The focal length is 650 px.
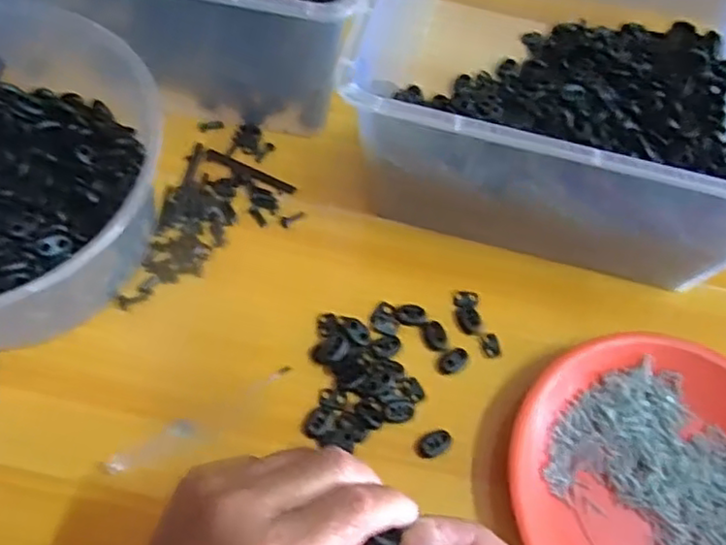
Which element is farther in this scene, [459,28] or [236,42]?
[459,28]

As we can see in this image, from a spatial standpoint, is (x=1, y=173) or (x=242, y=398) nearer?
(x=242, y=398)

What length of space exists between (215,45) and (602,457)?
0.41 metres

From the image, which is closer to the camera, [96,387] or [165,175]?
[96,387]

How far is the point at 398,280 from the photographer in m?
0.47

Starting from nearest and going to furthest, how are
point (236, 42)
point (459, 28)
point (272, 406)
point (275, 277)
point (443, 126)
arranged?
1. point (443, 126)
2. point (272, 406)
3. point (275, 277)
4. point (236, 42)
5. point (459, 28)

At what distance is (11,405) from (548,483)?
0.34m

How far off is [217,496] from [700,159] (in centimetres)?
39.9

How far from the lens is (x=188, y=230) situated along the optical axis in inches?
18.51

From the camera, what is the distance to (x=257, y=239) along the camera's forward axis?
1.551ft

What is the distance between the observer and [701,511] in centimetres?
39.1

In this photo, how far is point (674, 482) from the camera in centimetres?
39.6

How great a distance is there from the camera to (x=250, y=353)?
1.430 ft

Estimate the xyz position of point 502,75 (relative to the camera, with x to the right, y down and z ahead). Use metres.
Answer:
(0.120, -0.170, 0.558)

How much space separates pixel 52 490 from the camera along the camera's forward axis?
38.5 centimetres

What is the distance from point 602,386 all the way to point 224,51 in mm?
377

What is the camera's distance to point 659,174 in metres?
0.35

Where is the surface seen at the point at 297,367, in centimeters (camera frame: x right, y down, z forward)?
(-4.3, 6.2, 43.1)

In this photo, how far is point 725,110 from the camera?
50.6 centimetres

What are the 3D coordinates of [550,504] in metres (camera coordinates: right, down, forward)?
(0.114, 0.141, 0.391)

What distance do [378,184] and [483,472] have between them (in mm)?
223

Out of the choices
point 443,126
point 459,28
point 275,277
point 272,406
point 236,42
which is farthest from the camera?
point 459,28
